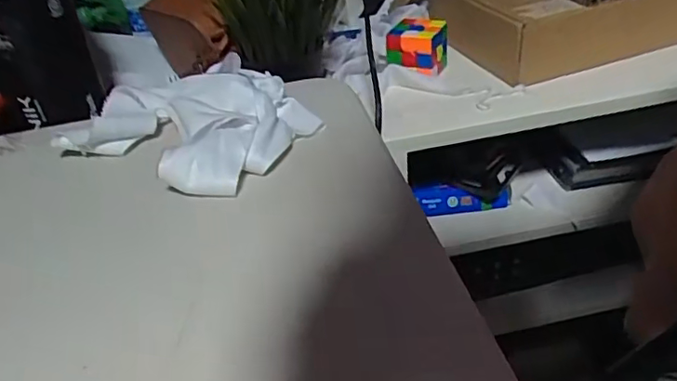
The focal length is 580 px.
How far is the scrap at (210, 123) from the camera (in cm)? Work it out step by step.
Opposite edges: (60, 133), (314, 133)
Physical size ≈ 17.3 cm
Size in pixels = 314 - 60 = 254 px
Distance = focal length × physical size / size in pixels = 580 × 17.3 / 254 = 39.5 cm
